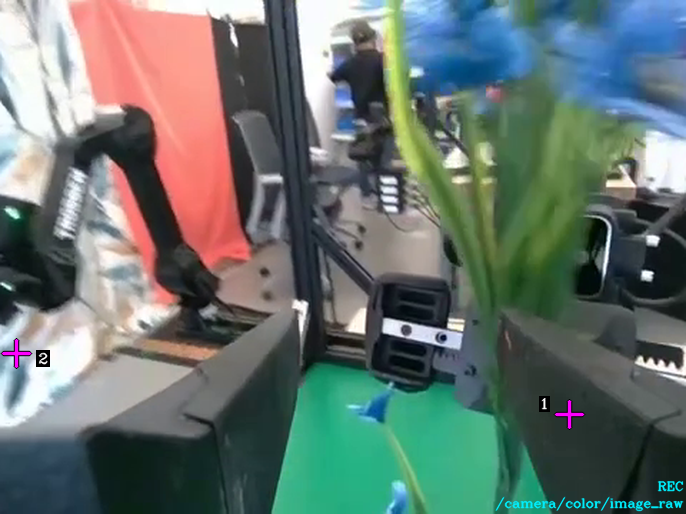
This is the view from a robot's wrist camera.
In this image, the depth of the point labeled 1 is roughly 75 mm.
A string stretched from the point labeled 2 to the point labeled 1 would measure 2460 mm.
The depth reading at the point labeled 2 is 2014 mm.
